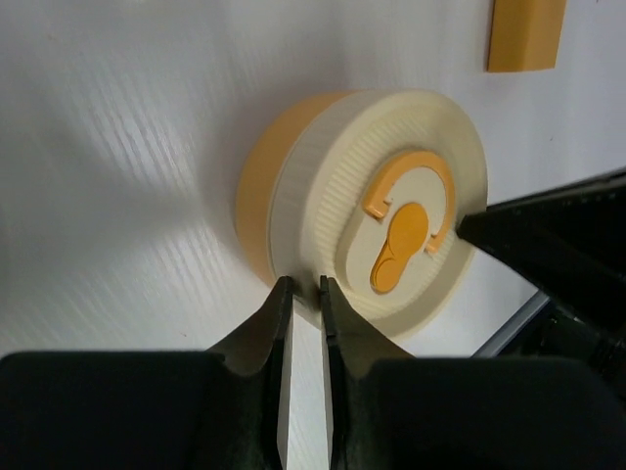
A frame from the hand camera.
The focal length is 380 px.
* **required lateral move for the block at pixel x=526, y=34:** right
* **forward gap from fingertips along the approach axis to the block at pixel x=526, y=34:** 18.0 cm
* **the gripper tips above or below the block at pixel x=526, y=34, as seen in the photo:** below
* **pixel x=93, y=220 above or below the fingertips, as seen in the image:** above
